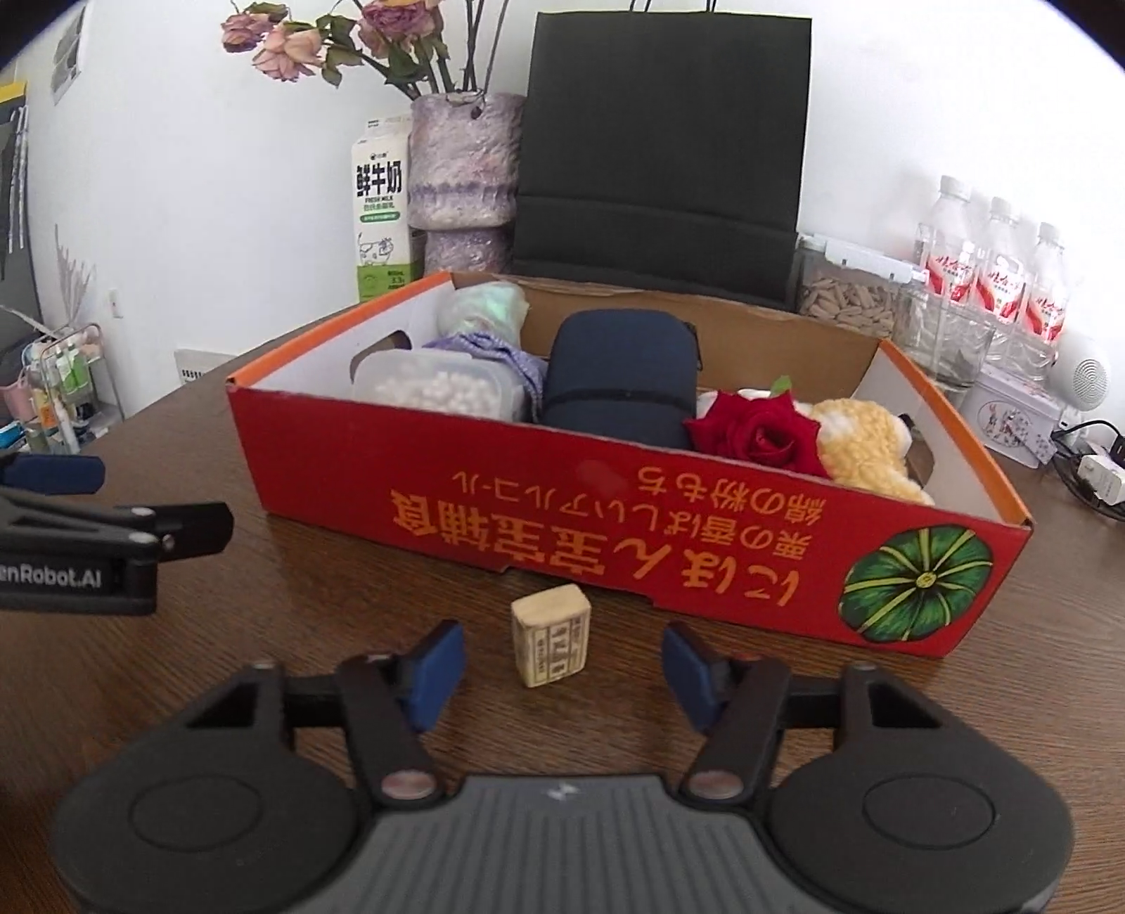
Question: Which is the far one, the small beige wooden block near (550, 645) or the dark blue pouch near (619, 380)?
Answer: the dark blue pouch

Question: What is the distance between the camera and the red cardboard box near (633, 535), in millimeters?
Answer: 176 millimeters

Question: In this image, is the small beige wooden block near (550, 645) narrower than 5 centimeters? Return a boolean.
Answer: true

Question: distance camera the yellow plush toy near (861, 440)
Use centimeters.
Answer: 19.9 centimeters

